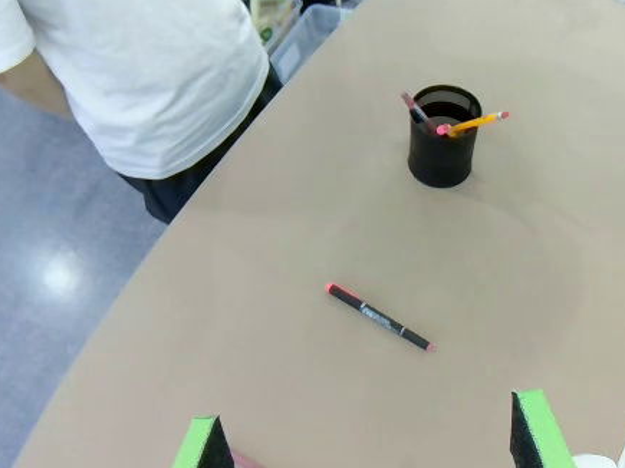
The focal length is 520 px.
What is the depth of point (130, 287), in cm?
60.8
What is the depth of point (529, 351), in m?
0.55
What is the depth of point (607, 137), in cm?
66.9
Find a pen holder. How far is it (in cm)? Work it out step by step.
Location: (440, 160)
Opposite edges: (432, 186), (452, 86)
Size in the image = sqrt((452 - 432)**2 + (186 - 86)**2) = 102 px
True size ~ 12.6 cm
Depth = focal length * true size / size in the image = 520 * 12.6 / 102 = 64.2 cm
